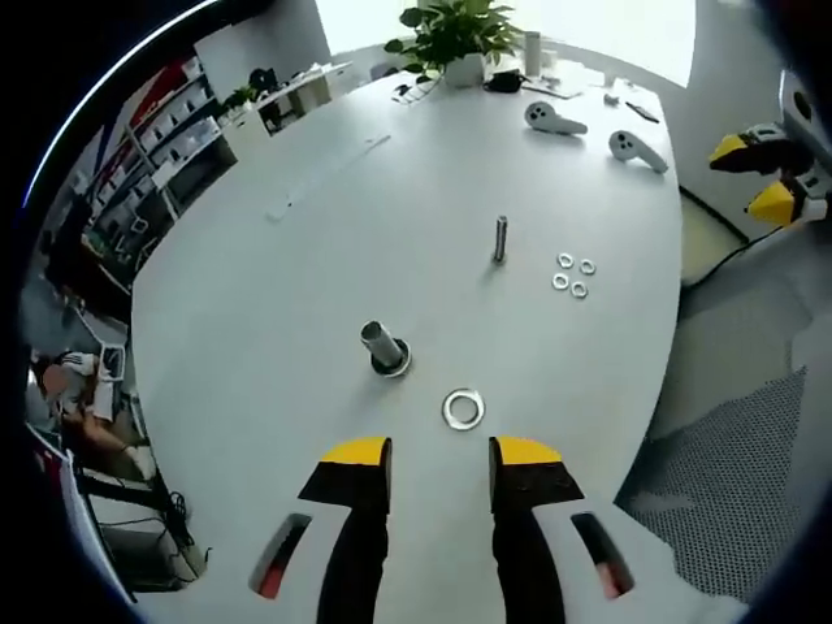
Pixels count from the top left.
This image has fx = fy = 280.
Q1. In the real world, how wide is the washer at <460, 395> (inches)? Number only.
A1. 1.3

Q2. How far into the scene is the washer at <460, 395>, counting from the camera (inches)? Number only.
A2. 8.6

